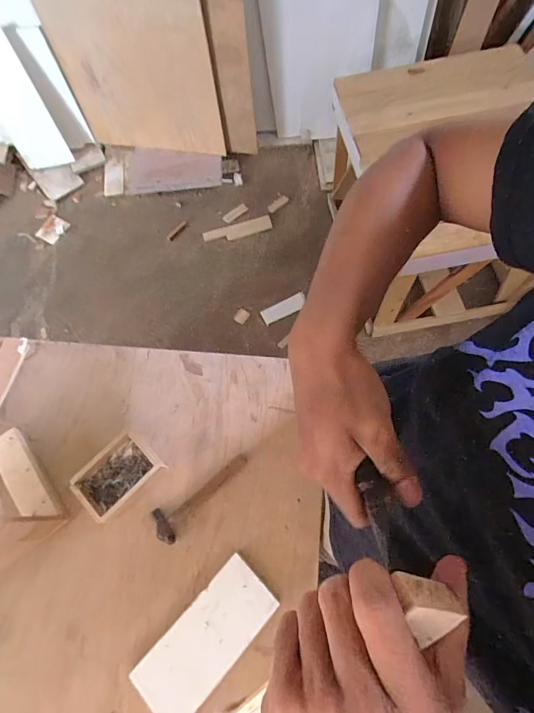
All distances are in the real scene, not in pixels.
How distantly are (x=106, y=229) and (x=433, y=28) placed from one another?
154.5 centimetres

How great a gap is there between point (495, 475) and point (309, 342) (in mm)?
158

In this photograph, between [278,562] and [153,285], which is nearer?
[278,562]

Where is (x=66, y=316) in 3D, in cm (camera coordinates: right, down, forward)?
(-90.2, -18.7, 173.1)

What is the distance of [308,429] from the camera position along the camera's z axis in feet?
0.904

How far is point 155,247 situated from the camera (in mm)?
1755

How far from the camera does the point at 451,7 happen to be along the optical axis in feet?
4.095

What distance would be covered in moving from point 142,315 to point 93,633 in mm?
1301

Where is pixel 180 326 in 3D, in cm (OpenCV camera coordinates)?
(-40.4, -14.6, 176.5)

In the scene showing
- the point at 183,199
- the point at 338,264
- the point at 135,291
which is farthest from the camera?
the point at 183,199

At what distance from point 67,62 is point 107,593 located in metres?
2.217

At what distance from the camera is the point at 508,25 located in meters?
1.289

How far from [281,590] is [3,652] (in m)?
0.436

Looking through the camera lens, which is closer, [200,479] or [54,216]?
[200,479]

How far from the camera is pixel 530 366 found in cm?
22.3

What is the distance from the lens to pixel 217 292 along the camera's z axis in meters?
1.729

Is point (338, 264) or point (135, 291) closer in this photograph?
point (338, 264)

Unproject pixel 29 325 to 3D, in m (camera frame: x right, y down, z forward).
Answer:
(-1.088, -0.147, 1.768)

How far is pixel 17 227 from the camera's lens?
193.8cm

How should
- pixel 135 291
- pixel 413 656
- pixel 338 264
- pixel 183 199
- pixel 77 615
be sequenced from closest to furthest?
pixel 413 656 < pixel 338 264 < pixel 77 615 < pixel 135 291 < pixel 183 199

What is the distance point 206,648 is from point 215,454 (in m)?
0.286

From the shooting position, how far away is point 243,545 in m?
0.642

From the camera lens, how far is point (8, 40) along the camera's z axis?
5.537 ft
